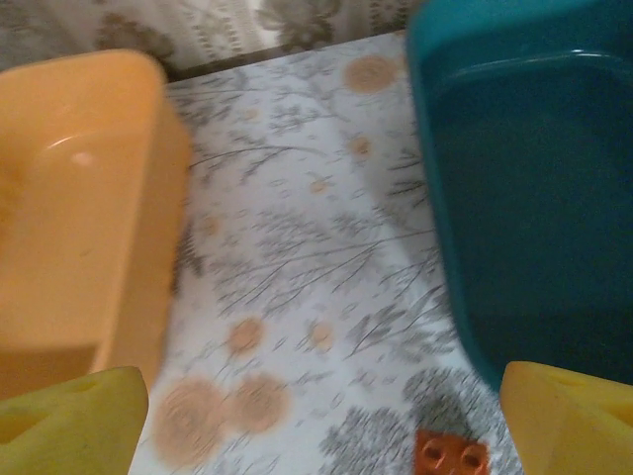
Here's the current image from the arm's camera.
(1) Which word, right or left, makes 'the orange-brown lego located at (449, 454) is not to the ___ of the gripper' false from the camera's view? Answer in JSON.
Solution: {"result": "right"}
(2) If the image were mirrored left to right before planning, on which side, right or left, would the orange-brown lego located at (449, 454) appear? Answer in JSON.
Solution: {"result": "left"}
